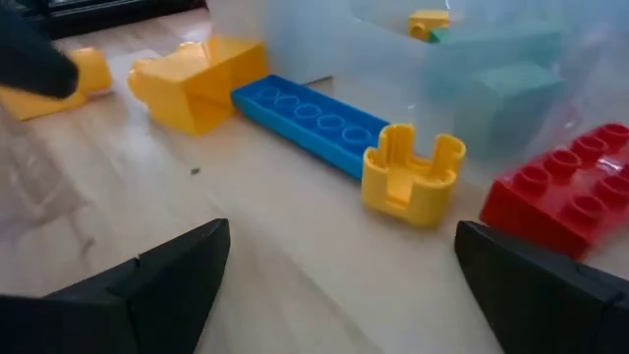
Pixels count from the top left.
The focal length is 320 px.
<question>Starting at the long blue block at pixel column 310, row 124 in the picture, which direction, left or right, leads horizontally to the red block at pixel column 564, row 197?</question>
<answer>right</answer>
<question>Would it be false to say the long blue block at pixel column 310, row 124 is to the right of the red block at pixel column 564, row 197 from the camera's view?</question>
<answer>yes</answer>
